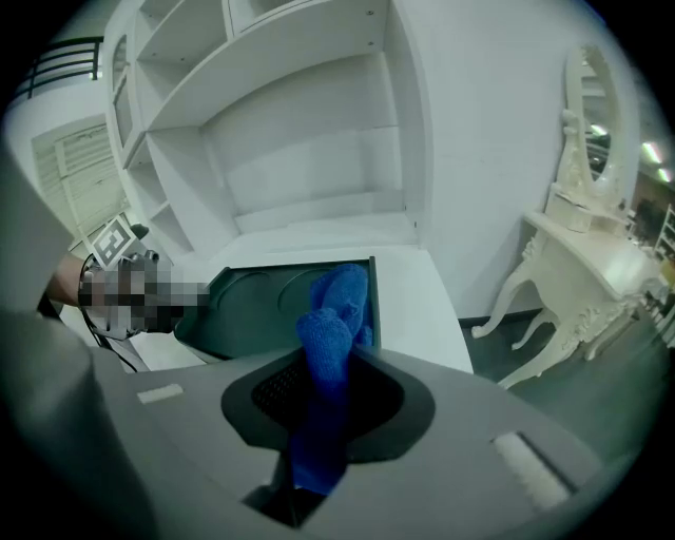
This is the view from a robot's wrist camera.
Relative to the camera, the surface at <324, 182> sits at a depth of 50.7 centimetres.
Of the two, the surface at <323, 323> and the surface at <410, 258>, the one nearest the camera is the surface at <323, 323>.
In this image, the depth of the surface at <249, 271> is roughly 23.6 centimetres.
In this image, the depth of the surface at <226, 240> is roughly 59.6 centimetres.
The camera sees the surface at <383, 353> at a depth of 8.6 centimetres.
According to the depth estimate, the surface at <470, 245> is 52.6 centimetres from the camera.
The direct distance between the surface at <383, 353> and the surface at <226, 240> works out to 72.9 centimetres.
